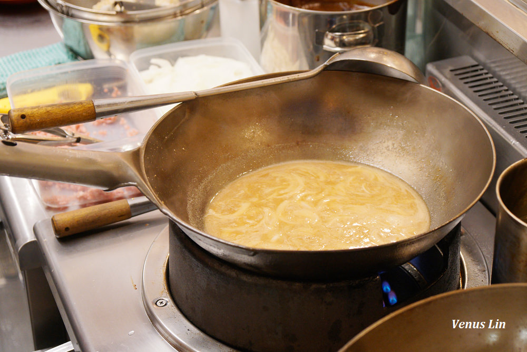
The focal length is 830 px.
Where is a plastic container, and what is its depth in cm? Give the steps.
Pixel: (100, 130)
Edge pixels: (76, 62), (99, 202)
Size in pixels = √((99 - 76)² + (202 - 62)²) = 142 px
Actual size ≈ 18.0 cm
Depth = focal length · actual size / size in pixels = 830 · 18.0 / 142 = 105.2 cm
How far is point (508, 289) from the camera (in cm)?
60.1
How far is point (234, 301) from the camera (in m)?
0.679
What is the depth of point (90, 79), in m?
1.091
